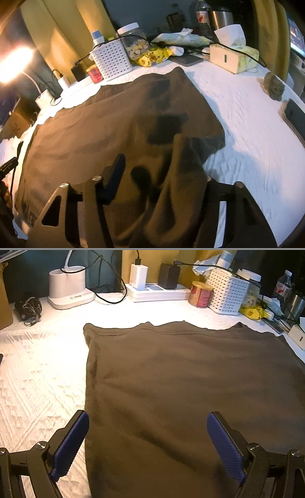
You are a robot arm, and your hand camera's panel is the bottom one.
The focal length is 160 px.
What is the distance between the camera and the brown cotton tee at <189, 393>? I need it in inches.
7 inches, roughly.
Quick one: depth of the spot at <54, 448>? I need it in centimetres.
It's roughly 6 centimetres from the lens.
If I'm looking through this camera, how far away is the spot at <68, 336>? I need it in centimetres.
22 centimetres from the camera.
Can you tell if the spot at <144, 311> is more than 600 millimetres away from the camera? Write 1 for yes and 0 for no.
0
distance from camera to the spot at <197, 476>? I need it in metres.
Depth: 0.12 metres.
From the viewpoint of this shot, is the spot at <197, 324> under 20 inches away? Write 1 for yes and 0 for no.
1
